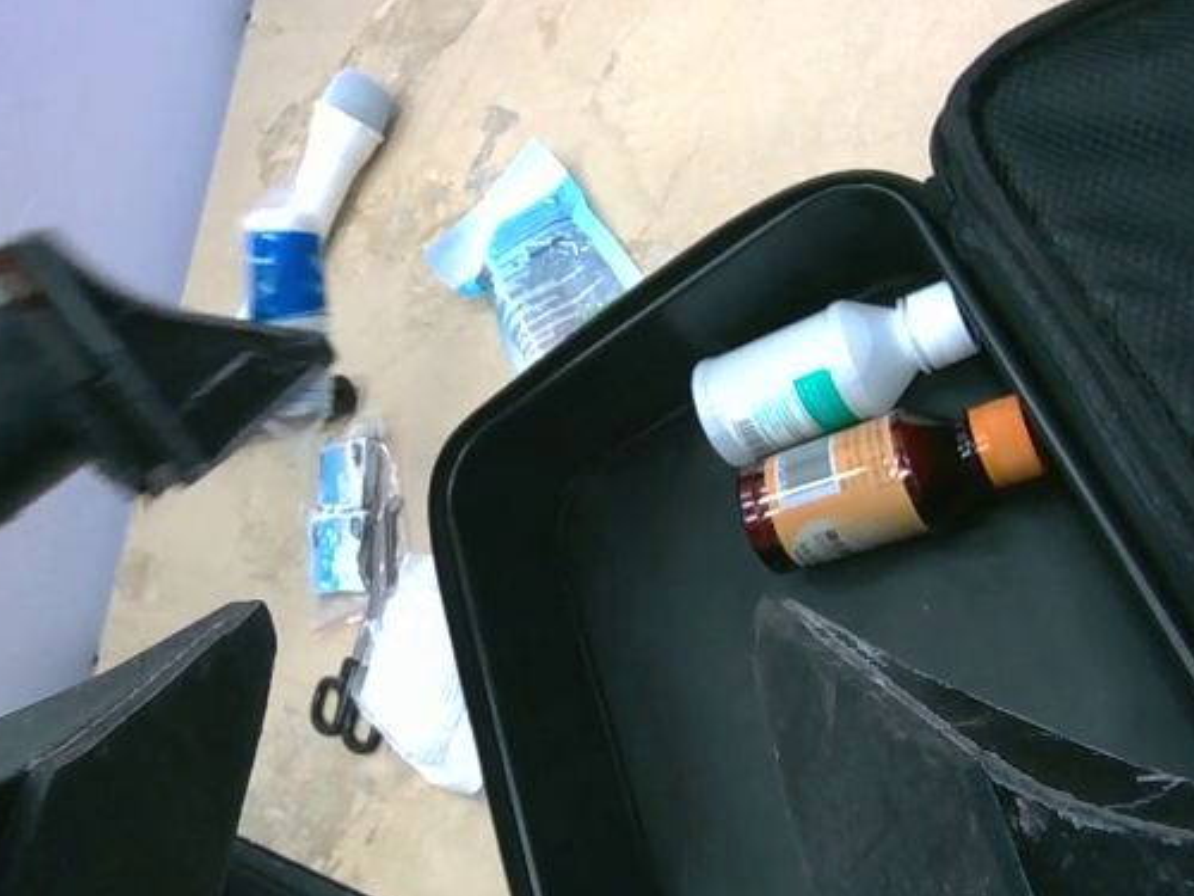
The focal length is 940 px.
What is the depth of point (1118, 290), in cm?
24.6
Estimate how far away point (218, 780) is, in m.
0.123
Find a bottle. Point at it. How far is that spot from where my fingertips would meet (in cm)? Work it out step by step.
Where the fingertips would meet: pixel (507, 622), depth ~ 14.9 cm
Bottle: pixel (896, 476), depth ~ 31.4 cm
Ahead = object depth - fingertip depth = 31.4 - 14.9 = 16.5 cm
Right of the fingertips ~ 12.9 cm
Down from the fingertips ~ -2.9 cm
Total distance = sqrt(ahead**2 + right**2 + down**2) = sqrt(16.5**2 + 12.9**2 + (-2.9)**2) = 21.1 cm
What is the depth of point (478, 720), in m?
0.369
